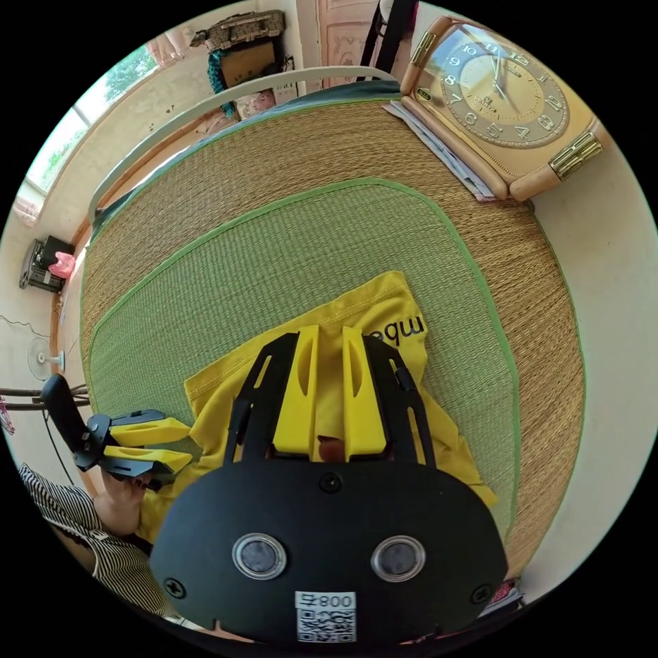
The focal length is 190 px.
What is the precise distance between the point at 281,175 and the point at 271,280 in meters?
0.186

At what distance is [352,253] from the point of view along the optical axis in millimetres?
220

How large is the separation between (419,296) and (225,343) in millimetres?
243

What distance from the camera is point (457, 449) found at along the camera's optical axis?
0.184m

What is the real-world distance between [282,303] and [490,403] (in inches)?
11.86

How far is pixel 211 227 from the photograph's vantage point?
230 millimetres

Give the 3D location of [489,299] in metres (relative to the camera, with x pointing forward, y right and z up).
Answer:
(0.207, 0.215, 0.049)

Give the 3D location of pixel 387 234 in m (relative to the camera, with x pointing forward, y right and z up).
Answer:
(0.221, 0.073, 0.130)

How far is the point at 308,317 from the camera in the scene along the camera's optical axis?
20.6 cm

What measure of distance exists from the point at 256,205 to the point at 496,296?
37.0 centimetres

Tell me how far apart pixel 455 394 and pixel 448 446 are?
6.4 centimetres

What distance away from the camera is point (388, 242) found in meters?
0.221

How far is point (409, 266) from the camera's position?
21.8 centimetres

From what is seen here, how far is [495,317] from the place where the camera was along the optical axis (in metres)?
0.205

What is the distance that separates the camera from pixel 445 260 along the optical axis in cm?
21.6

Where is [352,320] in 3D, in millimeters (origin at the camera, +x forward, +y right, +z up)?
(204, 23, 16)

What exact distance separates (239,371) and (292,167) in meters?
0.314

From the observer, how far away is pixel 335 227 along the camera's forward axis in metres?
0.224
